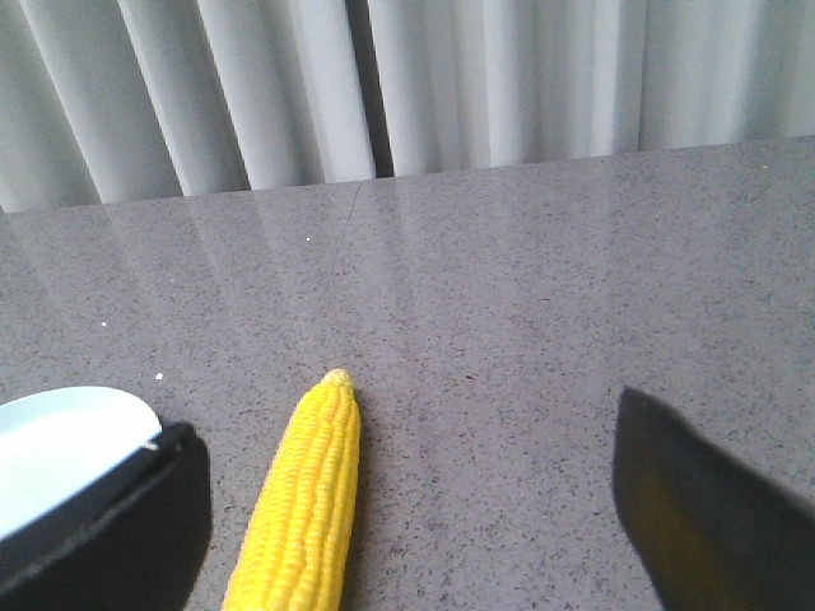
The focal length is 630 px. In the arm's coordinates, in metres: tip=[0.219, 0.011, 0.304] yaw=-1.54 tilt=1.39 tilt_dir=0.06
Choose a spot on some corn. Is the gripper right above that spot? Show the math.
Corn: pixel (303, 499)
Spot straight below the gripper: below the picture
Offset right in the picture ≈ -0.076 m
Offset up in the picture ≈ 0.122 m
Picture right, in the arm's axes = (cos(yaw), sin(yaw)) = (cos(-1.54), sin(-1.54)) = (0.031, -1.000)
Picture up, in the arm's axes = (-sin(yaw), cos(yaw)) = (1.000, 0.031)
Move = offset right × picture right + offset up × picture up = -0.076 × (0.031, -1.000) + 0.122 × (1.000, 0.031) = (0.120, 0.080) m
New position = tip + move = (0.219, 0.011) + (0.120, 0.080) = (0.339, 0.091) m
Distance to move = √(0.120² + 0.080²) = 0.144 m
Lined up (within 0.02 m)? 0.144 ≥ 0.02, so no
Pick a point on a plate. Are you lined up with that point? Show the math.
Plate: pixel (57, 452)
Spot straight below the gripper: below the picture
Offset right in the picture ≈ -0.265 m
Offset up in the picture ≈ 0.217 m
Picture right, in the arm's axes = (cos(yaw), sin(yaw)) = (cos(-1.54), sin(-1.54)) = (0.031, -1.000)
Picture up, in the arm's axes = (-sin(yaw), cos(yaw)) = (1.000, 0.031)
Move = offset right × picture right + offset up × picture up = -0.265 × (0.031, -1.000) + 0.217 × (1.000, 0.031) = (0.209, 0.272) m
New position = tip + move = (0.219, 0.011) + (0.209, 0.272) = (0.428, 0.283) m
Distance to move = √(0.209² + 0.272²) = 0.343 m
Lined up (within 0.02 m)? 0.343 ≥ 0.02, so no
